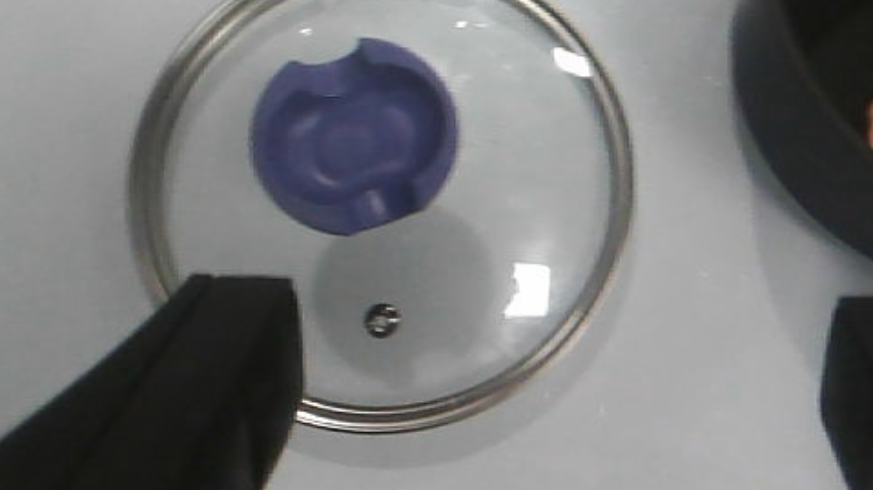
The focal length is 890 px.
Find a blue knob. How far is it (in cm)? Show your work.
Location: (356, 133)
Opposite edges: (255, 170), (452, 106)
Apparent span = √((452 − 255)² + (170 − 106)²) = 207 px
Real span ≈ 5.9 cm
Depth = focal length × real span ÷ apparent span = 890 × 5.9 ÷ 207 = 25.4 cm
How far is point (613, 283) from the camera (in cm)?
30.8
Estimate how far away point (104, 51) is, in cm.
33.2
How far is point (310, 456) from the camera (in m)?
0.292
